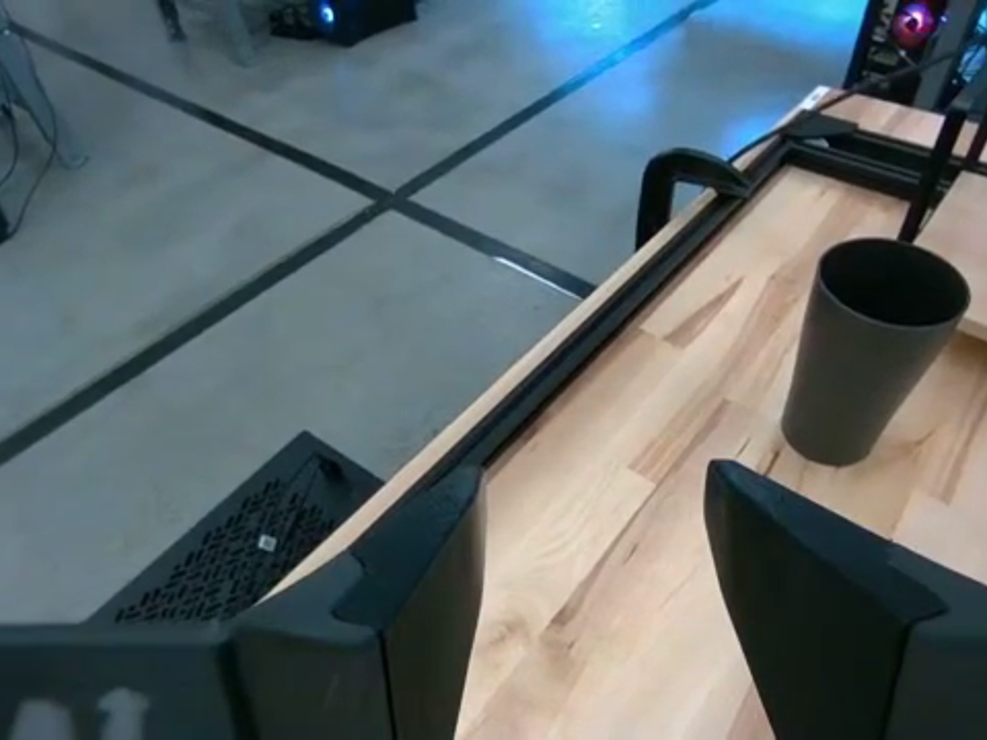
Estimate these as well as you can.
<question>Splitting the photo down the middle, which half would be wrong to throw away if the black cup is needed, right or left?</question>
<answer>right</answer>
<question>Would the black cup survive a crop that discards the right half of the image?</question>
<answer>no</answer>
